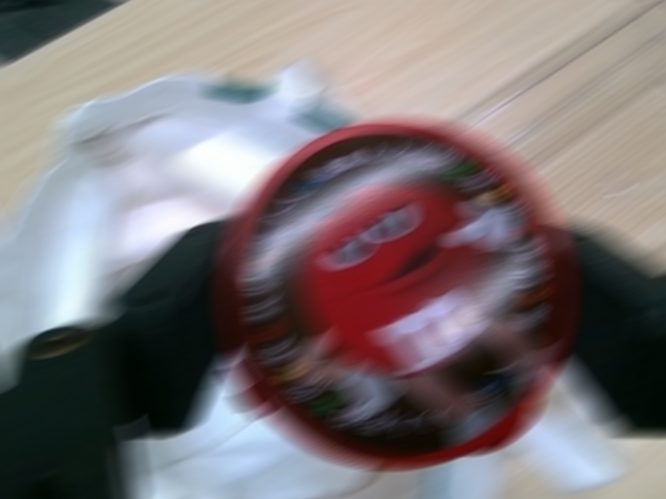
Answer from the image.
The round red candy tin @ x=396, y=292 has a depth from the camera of 3.2 in.
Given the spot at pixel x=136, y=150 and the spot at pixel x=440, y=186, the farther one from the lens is the spot at pixel x=136, y=150.
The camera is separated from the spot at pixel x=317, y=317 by 3.2 in.
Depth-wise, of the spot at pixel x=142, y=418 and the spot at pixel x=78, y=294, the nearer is the spot at pixel x=142, y=418.
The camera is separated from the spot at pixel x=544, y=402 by 11.0 in.
